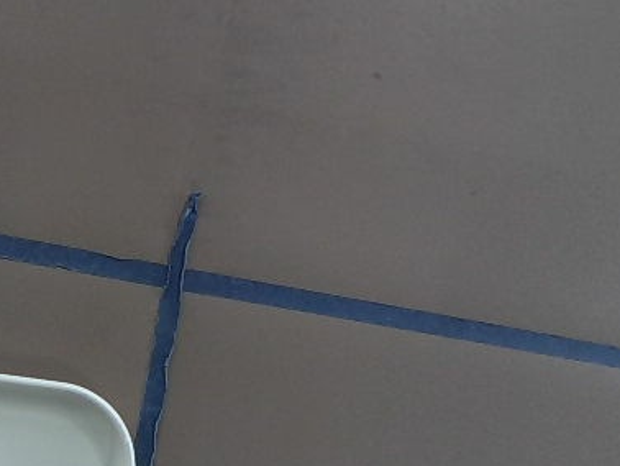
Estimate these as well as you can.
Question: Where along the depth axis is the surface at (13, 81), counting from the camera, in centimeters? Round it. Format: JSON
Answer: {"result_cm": 32}

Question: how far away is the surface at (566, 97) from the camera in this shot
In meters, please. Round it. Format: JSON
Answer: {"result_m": 0.40}

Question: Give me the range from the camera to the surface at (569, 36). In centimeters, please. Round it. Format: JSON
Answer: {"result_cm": 40}

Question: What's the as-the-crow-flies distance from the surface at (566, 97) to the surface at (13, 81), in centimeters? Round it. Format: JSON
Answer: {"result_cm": 27}

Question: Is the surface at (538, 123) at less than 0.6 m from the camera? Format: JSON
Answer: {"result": true}

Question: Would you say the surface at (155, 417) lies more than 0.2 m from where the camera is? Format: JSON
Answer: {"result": true}

